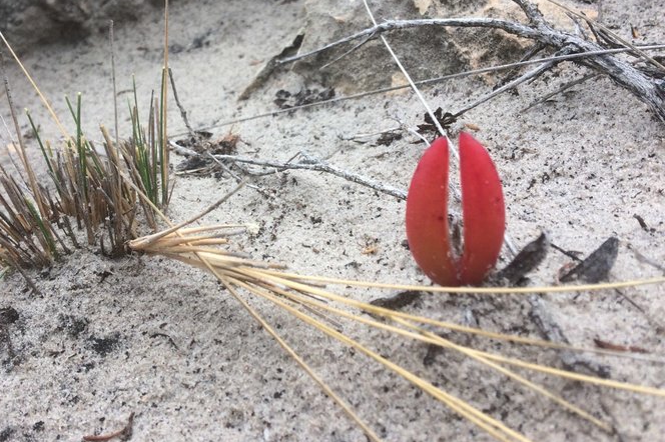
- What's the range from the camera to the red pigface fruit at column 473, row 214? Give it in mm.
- ~208 mm
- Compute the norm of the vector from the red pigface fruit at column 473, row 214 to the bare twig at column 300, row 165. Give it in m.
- ~0.077 m
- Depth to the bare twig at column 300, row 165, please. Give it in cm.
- ~27.4 cm
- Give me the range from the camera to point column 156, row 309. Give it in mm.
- ~246 mm
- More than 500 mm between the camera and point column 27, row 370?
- No
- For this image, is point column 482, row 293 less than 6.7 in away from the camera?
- No
